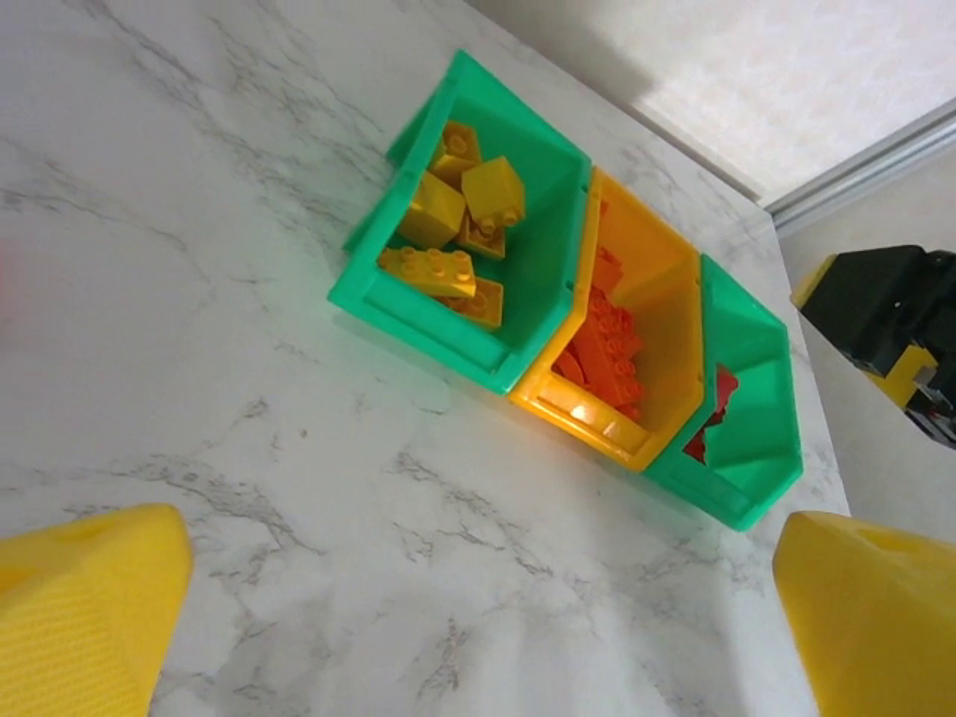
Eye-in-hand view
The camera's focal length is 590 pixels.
Q1. Which sits closer to the camera, the green bin at 535,272 or the yellow-orange bin at 659,290, in this frame? Reply in plain English.
A1. The green bin is nearer the lens.

Q2. Taking depth into account, what's the distance between the yellow-orange bin at 659,290 and the green bin at 535,272 (centimetres)? Reply in plain English.
A2. Somewhere around 14.7 cm.

Q3. With the gripper opened to 8.7 cm, will the green bin at 535,272 fit between the fingers?
A3. No.

